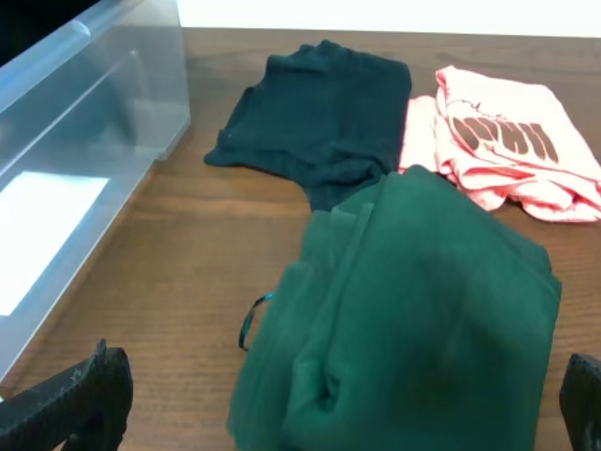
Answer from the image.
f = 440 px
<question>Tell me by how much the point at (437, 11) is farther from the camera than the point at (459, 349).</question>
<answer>The point at (437, 11) is more remote from the camera than the point at (459, 349) by 36.1 centimeters.</answer>
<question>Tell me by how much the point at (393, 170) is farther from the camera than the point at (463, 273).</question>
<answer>The point at (393, 170) is more remote from the camera than the point at (463, 273) by 14.3 centimeters.</answer>
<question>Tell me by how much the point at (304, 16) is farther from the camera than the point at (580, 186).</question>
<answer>The point at (304, 16) is more remote from the camera than the point at (580, 186) by 27.4 centimeters.</answer>
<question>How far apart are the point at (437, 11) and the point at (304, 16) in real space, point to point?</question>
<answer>The segment joining the point at (437, 11) and the point at (304, 16) has a length of 17.1 centimeters.</answer>
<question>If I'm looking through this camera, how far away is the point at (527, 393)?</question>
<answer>From the viewpoint of this photo, the point at (527, 393) is 19.2 centimeters away.</answer>
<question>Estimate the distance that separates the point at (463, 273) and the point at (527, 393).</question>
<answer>The vector from the point at (463, 273) to the point at (527, 393) has a length of 6.3 centimeters.</answer>
